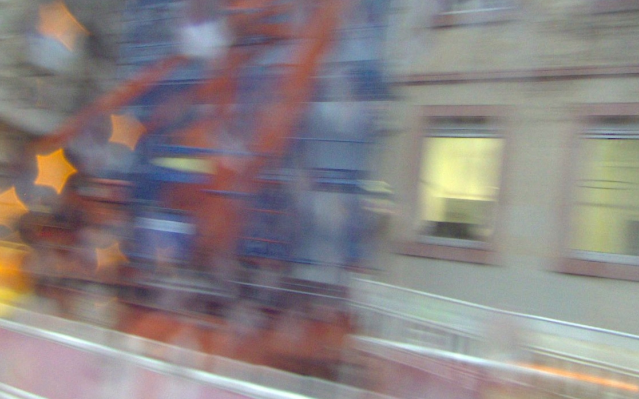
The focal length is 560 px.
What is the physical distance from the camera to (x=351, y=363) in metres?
6.25

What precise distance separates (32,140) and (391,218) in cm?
586

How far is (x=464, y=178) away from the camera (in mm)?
14765

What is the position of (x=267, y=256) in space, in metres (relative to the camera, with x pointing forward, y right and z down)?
(8.46, -0.79, 0.82)

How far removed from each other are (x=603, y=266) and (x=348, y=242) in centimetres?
371

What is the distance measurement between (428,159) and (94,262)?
6217 mm

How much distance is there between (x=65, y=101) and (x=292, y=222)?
150 inches

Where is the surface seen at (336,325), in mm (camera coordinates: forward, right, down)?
(5711, 171, 1230)

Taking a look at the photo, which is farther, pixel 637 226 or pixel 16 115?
pixel 637 226

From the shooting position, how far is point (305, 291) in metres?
8.17

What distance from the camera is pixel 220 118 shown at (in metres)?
5.33

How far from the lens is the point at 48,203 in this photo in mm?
5124

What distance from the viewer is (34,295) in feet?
17.1

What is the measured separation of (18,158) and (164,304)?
2000 mm

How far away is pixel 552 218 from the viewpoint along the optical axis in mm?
8643

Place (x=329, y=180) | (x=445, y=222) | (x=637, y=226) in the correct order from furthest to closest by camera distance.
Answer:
1. (x=637, y=226)
2. (x=445, y=222)
3. (x=329, y=180)

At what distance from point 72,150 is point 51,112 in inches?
37.9

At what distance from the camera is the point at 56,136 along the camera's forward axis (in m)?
5.05

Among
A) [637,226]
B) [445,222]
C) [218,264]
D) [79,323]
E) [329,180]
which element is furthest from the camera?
[637,226]

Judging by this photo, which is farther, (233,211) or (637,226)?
(637,226)

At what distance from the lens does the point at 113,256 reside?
4.90 meters

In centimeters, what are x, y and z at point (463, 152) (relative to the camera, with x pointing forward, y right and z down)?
(1433, 340, -105)

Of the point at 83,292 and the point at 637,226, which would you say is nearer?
the point at 83,292
